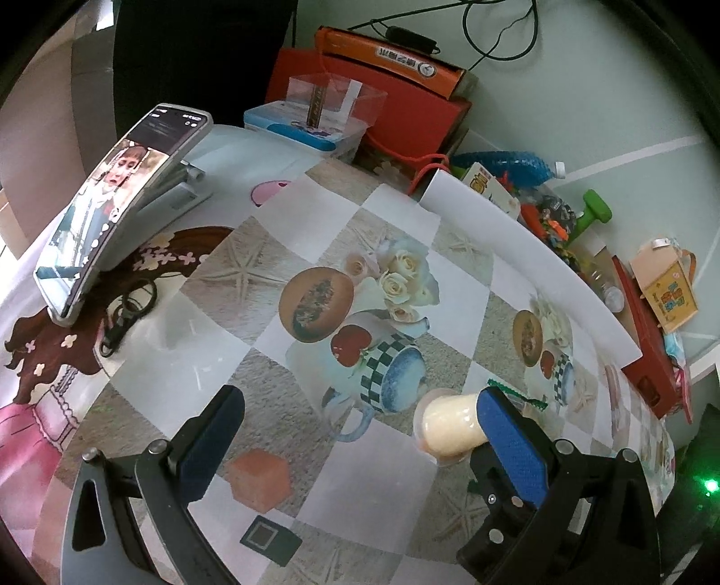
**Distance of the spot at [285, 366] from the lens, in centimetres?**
About 13.9 centimetres

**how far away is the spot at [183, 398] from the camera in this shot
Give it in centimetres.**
About 11.2 centimetres

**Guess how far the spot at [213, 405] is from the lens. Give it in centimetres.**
About 8.4 centimetres

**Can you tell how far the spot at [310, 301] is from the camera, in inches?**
About 6.4 inches

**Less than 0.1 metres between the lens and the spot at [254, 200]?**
Nope

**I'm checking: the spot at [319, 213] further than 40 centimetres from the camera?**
Nope

